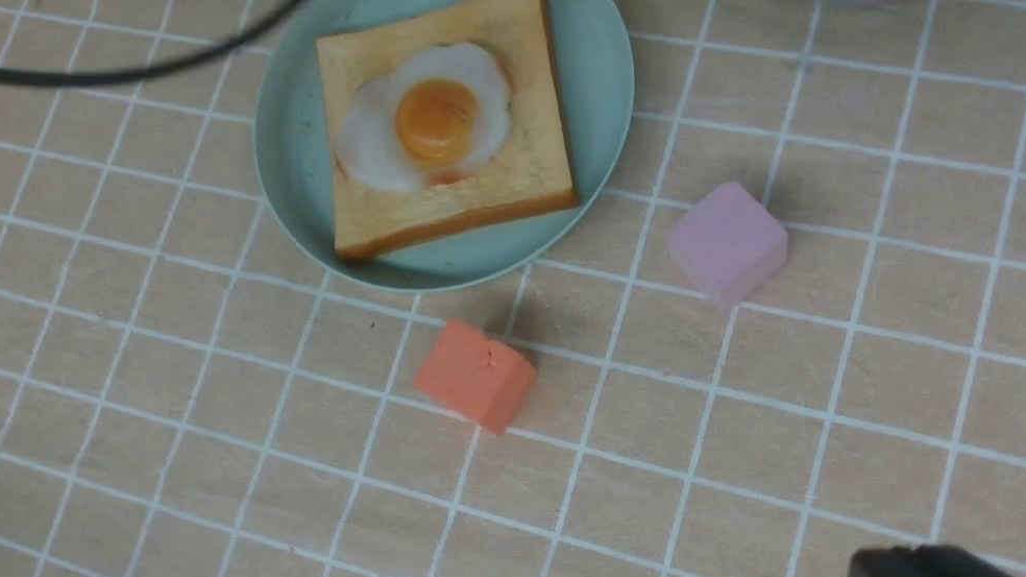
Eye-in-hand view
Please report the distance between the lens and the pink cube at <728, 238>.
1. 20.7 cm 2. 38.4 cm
2
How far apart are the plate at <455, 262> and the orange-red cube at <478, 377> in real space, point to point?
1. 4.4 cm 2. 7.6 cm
2
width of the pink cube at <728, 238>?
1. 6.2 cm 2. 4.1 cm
2
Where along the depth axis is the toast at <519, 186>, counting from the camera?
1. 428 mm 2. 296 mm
1
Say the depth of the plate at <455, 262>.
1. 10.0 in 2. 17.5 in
2
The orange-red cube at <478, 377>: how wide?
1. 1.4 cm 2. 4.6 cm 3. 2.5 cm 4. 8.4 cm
2
